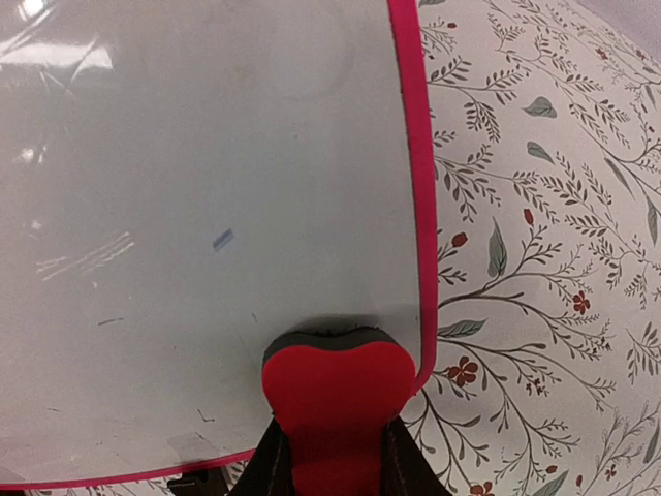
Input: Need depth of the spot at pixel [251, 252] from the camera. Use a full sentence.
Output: From where the picture was taken, the spot at pixel [251, 252] is about 7.7 cm away.
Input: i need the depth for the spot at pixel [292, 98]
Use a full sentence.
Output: The z-distance from the camera to the spot at pixel [292, 98] is 6.3 cm.
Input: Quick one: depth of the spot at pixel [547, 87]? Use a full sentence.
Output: Seen from the camera, the spot at pixel [547, 87] lies at a depth of 21.0 cm.
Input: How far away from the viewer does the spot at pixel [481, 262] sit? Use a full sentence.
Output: Measured from the camera, the spot at pixel [481, 262] is 17.5 cm away.
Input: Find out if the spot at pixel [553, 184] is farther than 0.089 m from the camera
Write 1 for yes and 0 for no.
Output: 1
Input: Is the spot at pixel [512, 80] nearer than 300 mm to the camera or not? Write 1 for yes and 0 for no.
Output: 1
